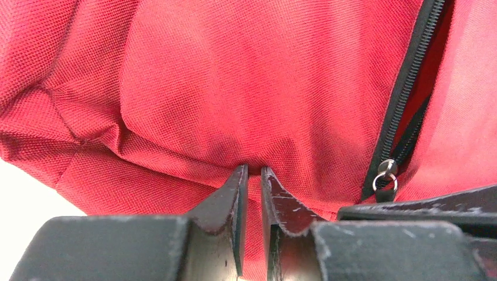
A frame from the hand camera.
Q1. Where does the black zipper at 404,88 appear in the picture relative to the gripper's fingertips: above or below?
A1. Above.

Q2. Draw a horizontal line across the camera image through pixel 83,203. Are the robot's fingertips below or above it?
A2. Above.

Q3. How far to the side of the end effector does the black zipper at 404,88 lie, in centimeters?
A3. Right: 7.8 centimeters.

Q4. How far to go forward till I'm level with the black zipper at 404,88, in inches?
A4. 0.9 inches.

